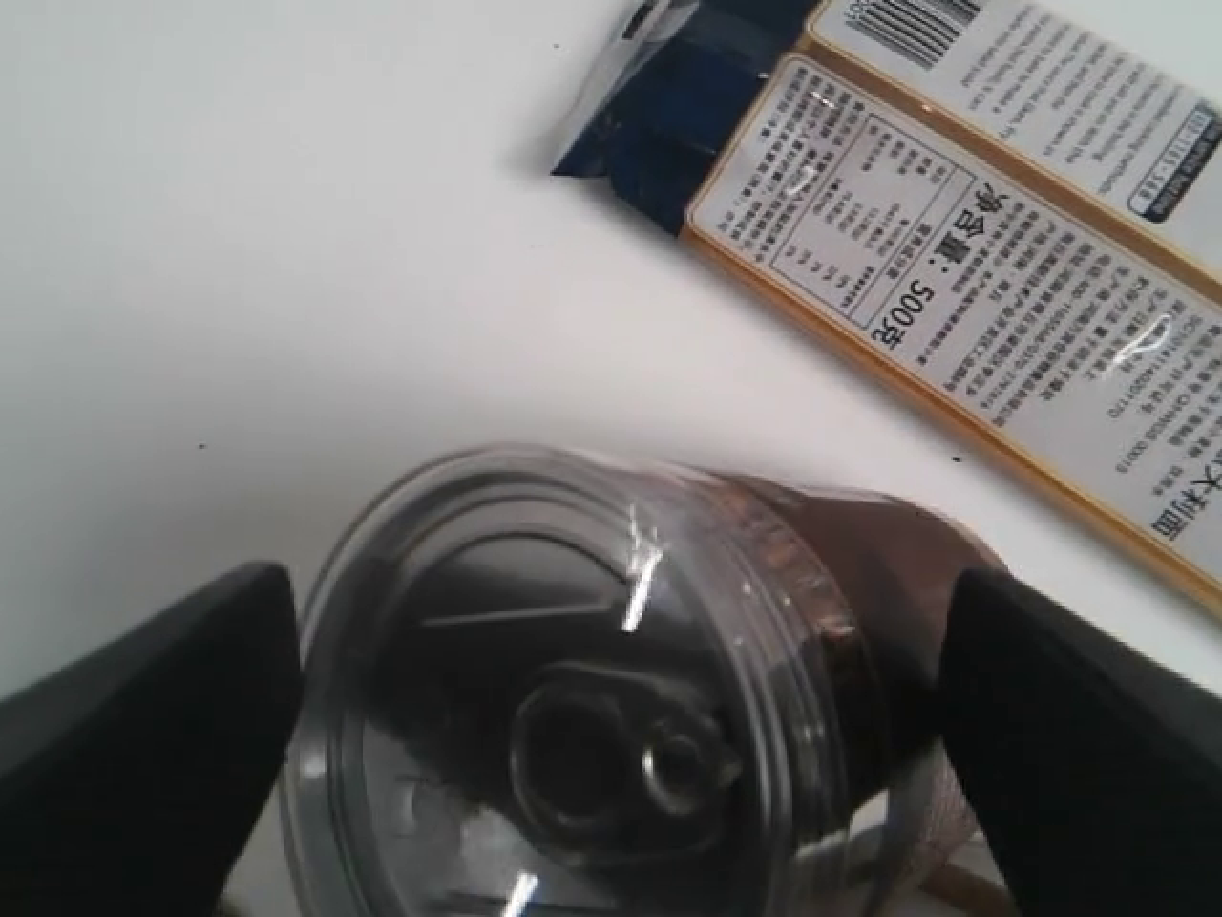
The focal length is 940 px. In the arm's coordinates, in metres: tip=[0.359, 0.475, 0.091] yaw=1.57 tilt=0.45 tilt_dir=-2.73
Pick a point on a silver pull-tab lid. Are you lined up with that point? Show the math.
Silver pull-tab lid: pixel (575, 747)
Going straight down, the gripper lands at: (621, 685)
Error right in the image ≈ -0.002 m
Error up in the image ≈ -0.003 m
Image right, in the arm's axes = (cos(yaw), sin(yaw)) = (cos(1.57), sin(1.57)) = (0.001, 1.000)
Image up, in the arm's axes = (-sin(yaw), cos(yaw)) = (-1.000, 0.001)
Move = error right · image right + error up · image up = -0.002 · (0.001, 1.000) + (-0.003) · (-1.000, 0.001) = (0.003, -0.002) m
Target = tip + move = (0.359, 0.475) + (0.003, -0.002) = (0.362, 0.473) m
Distance to move = √(0.003² + (-0.002)²) = 0.004 m
Lined up (within 0.02 m)? 0.004 < 0.02, so yes
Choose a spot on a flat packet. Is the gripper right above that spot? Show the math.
Flat packet: pixel (955, 251)
Going straight down, the gripper lands at: (621, 685)
Error right in the image ≈ 0.057 m
Error up in the image ≈ 0.077 m
Image right, in the arm's axes = (cos(yaw), sin(yaw)) = (cos(1.57), sin(1.57)) = (0.001, 1.000)
Image up, in the arm's axes = (-sin(yaw), cos(yaw)) = (-1.000, 0.001)
Move = error right · image right + error up · image up = 0.057 · (0.001, 1.000) + 0.077 · (-1.000, 0.001) = (-0.077, 0.057) m
Target = tip + move = (0.359, 0.475) + (-0.077, 0.057) = (0.282, 0.532) m
Distance to move = √((-0.077)² + 0.057²) = 0.096 m
Lined up (within 0.02 m)? 0.096 ≥ 0.02, so no
